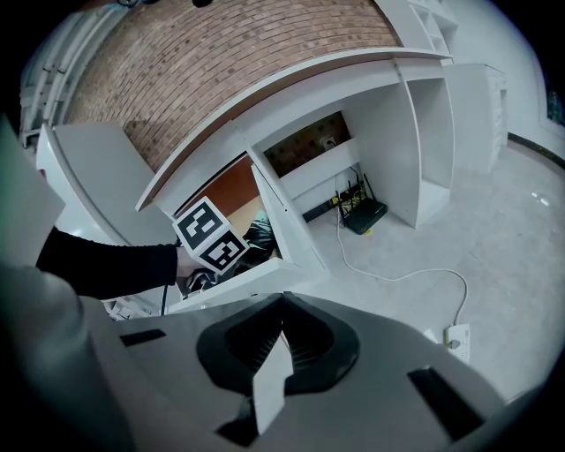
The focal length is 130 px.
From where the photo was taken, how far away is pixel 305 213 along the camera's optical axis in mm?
955

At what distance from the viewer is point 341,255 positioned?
0.661 meters

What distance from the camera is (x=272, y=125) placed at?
0.841 feet

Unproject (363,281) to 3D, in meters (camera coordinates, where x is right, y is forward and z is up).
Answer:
(0.351, 0.515, -0.239)

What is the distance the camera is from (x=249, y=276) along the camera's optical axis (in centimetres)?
13.5

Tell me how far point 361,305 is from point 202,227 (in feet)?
2.000

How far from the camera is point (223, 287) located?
0.139 meters

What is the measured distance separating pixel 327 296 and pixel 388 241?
40.3 centimetres

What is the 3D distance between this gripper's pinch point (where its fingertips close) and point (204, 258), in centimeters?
10.5

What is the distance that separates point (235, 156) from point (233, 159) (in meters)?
0.012

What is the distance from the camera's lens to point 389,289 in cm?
42.9

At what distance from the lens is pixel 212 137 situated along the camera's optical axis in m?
0.240

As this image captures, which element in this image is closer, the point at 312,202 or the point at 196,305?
the point at 196,305

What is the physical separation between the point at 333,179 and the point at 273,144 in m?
0.442

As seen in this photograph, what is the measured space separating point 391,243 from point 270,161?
0.805 meters

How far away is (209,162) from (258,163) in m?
0.116

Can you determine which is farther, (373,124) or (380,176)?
(380,176)

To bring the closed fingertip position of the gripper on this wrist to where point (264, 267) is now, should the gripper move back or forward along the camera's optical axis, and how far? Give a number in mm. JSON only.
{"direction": "forward", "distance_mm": 29}

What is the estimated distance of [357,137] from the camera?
0.580 metres

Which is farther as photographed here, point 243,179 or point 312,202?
point 312,202

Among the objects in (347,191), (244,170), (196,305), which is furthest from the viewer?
(347,191)

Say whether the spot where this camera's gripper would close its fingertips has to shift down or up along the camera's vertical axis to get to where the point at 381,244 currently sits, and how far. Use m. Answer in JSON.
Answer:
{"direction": "down", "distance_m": 0.034}

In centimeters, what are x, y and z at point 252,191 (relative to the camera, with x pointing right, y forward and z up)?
(-9.2, 37.9, 10.7)

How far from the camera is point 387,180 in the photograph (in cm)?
55.5

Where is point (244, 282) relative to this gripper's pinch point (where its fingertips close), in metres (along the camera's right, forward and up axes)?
(-0.036, 0.029, -0.007)

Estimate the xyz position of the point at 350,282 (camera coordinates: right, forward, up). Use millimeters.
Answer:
(304, 542, -253)

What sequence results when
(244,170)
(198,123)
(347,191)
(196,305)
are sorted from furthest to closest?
1. (347,191)
2. (198,123)
3. (244,170)
4. (196,305)
